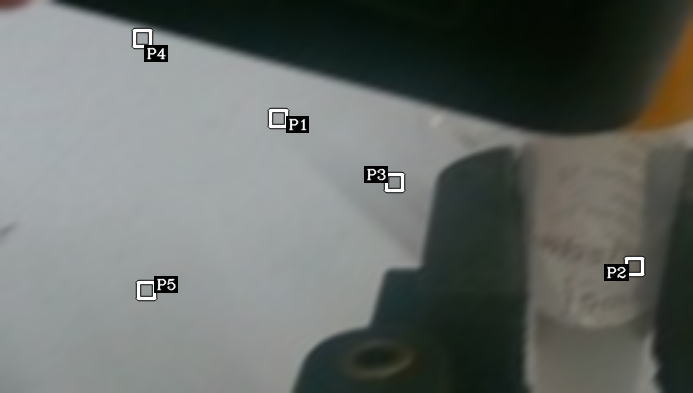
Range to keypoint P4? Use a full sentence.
Keypoint P4 has a depth from the camera of 32.9 centimeters.

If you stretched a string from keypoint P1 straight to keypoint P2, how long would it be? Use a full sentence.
Between keypoint P1 and keypoint P2, the distance is 21.5 centimeters.

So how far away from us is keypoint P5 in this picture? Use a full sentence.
Looking through the camera, keypoint P5 is about 24.5 centimeters away.

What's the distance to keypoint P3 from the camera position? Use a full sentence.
In camera coordinates, keypoint P3 has a depth of 25.6 centimeters.

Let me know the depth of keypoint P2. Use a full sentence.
In camera coordinates, keypoint P2 has a depth of 7.7 centimeters.

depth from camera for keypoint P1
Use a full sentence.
The range from the camera to keypoint P1 is 28.5 centimeters.

